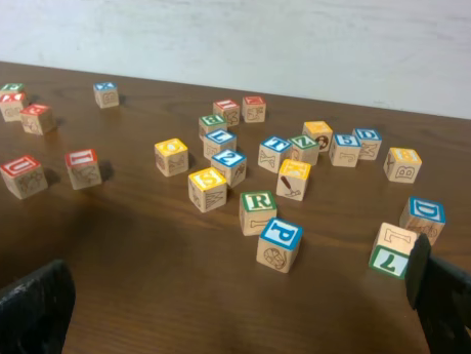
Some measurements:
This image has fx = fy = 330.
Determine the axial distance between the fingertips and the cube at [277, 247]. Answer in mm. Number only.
149
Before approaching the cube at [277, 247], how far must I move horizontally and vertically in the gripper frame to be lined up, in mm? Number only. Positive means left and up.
[-33, -101]
